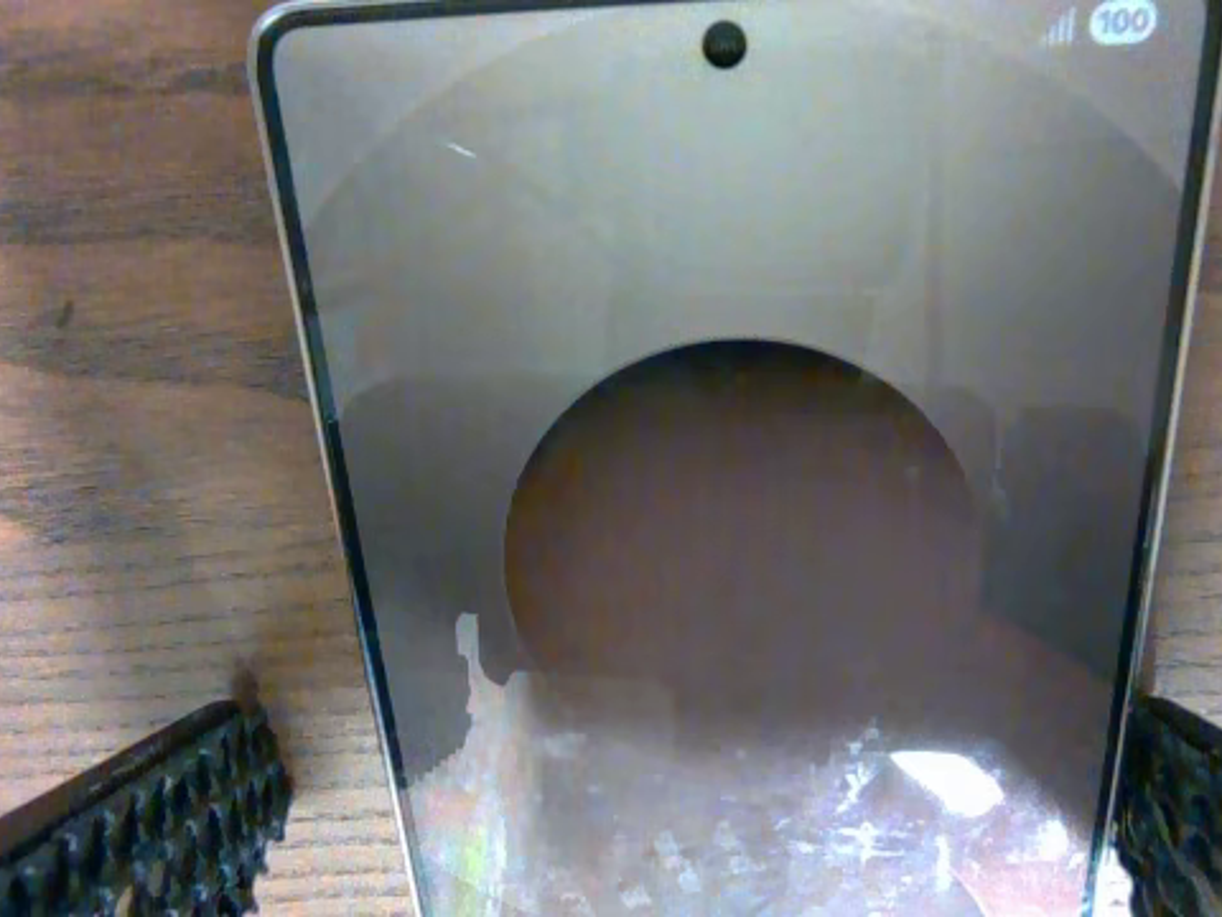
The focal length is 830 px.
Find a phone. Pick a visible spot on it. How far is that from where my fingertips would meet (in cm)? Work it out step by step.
Where the fingertips would meet: pixel (677, 753), depth ≈ 9.5 cm
Phone: pixel (744, 258), depth ≈ 6.8 cm
Ahead = object depth - fingertip depth = 6.8 - 9.5 = -2.7 cm
Right of the fingertips ≈ 0.6 cm
Down from the fingertips ≈ -5.0 cm
Total distance = sqrt(ahead^2 + right^2 + down^2) = sqrt((-2.7)^2 + 0.6^2 + (-5.0)^2) = 5.7 cm
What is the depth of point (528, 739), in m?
0.086
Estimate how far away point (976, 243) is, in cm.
6.8
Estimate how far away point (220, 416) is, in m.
0.084
